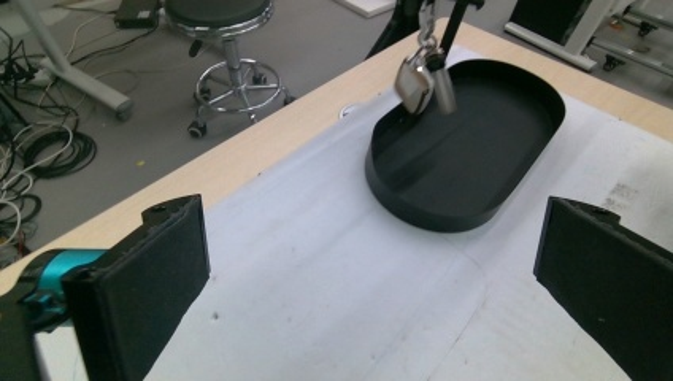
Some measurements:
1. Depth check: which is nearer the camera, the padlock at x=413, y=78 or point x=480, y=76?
I'd say the padlock at x=413, y=78.
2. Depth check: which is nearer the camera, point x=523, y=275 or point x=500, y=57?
I'd say point x=523, y=275.
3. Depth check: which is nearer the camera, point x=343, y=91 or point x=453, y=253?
I'd say point x=453, y=253.
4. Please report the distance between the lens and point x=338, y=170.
Somewhere near 37.4 cm.
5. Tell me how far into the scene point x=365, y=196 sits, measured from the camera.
About 35.5 cm from the camera.
